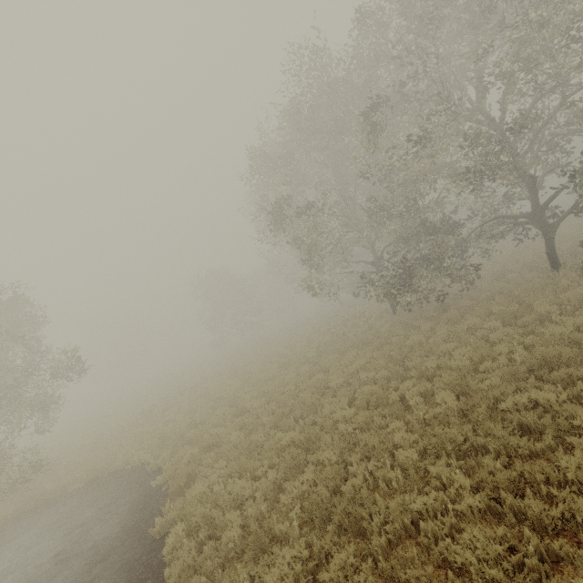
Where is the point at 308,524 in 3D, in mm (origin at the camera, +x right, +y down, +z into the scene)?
(346, 4772, 5977)

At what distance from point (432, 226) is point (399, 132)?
665 centimetres

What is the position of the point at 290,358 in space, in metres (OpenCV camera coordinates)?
(-0.09, 4.63, 20.16)

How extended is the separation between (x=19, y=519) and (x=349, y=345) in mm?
17225

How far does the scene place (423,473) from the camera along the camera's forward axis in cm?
553

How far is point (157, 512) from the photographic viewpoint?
876 centimetres

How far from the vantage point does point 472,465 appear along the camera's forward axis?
568 centimetres

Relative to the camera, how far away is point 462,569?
4.03 m

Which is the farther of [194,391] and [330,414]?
[194,391]

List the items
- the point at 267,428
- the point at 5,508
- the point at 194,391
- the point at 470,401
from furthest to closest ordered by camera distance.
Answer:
the point at 194,391
the point at 5,508
the point at 267,428
the point at 470,401

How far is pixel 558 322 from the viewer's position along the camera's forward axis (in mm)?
9195

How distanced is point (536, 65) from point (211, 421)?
61.0ft

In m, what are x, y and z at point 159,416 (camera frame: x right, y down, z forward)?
(-8.23, 7.83, 18.22)

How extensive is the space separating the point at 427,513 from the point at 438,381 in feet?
15.5

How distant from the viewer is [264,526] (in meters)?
6.27

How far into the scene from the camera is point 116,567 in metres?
7.12

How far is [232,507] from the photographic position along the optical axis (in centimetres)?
698

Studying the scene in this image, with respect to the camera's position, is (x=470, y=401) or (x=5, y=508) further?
(x=5, y=508)

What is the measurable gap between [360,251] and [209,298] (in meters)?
22.6

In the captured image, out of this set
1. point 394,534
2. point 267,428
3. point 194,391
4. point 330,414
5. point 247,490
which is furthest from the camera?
point 194,391

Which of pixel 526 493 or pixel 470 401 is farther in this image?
pixel 470 401
